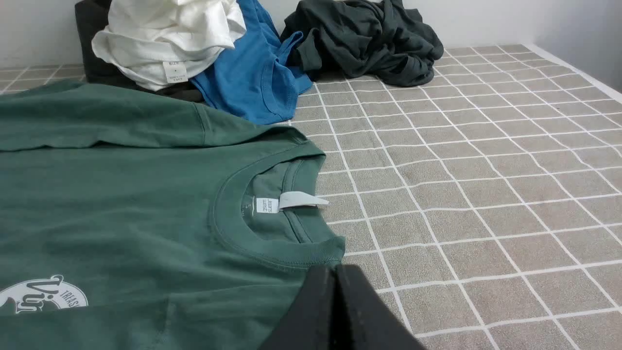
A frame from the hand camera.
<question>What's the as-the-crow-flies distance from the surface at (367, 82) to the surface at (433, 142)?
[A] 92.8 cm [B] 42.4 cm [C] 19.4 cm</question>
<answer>C</answer>
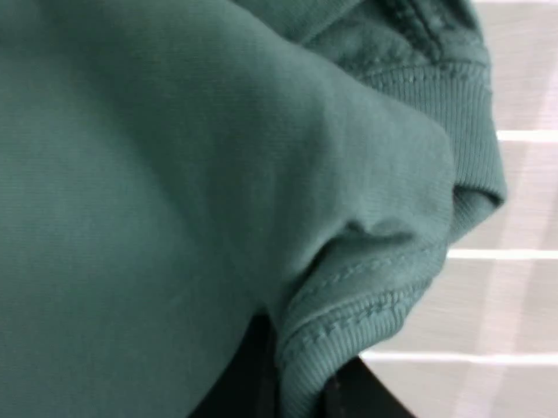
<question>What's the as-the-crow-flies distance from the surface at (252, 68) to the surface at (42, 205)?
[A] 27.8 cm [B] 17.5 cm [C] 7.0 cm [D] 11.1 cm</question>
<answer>C</answer>
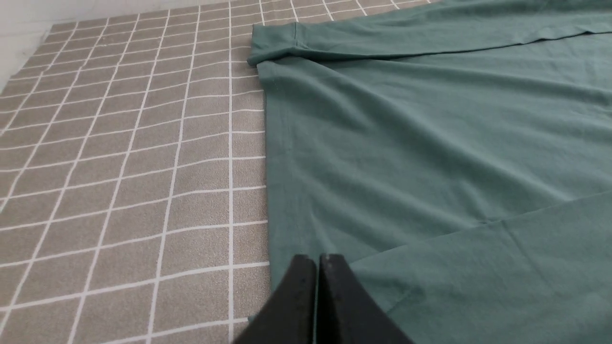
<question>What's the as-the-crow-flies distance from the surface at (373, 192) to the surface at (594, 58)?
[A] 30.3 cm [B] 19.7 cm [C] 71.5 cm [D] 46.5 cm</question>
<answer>A</answer>
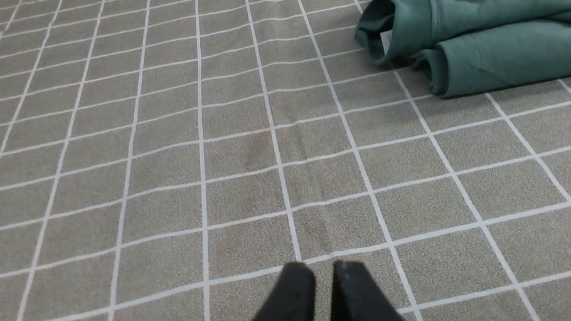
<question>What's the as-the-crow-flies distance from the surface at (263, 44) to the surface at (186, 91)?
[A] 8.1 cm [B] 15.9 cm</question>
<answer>A</answer>
